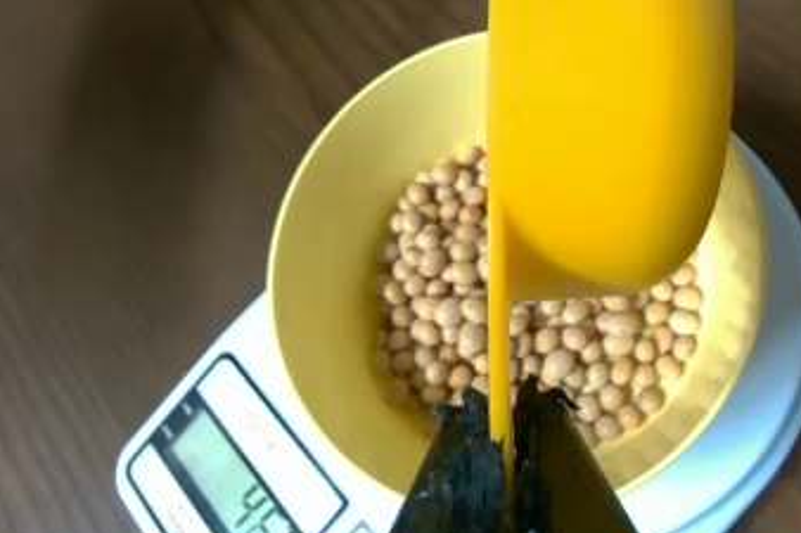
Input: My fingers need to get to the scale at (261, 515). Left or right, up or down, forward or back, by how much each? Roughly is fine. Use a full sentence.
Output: The displacement from the fingertips to the scale in the end-effector frame is 0.07 m left, 0.12 m down and 0.10 m forward.
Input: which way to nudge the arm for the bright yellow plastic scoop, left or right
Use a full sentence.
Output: In this image, the bright yellow plastic scoop sits on the gripper's right.
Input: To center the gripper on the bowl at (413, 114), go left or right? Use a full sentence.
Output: For alignment with the bowl, the direction of travel is left.
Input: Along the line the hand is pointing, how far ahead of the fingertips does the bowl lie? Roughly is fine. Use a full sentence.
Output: In the gripper's forward direction, the gap from the tips to the bowl measures 0.13 m.
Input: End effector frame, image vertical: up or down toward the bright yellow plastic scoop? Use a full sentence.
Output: In the camera picture, the jaws need to travel toward the bright yellow plastic scoop by going up.
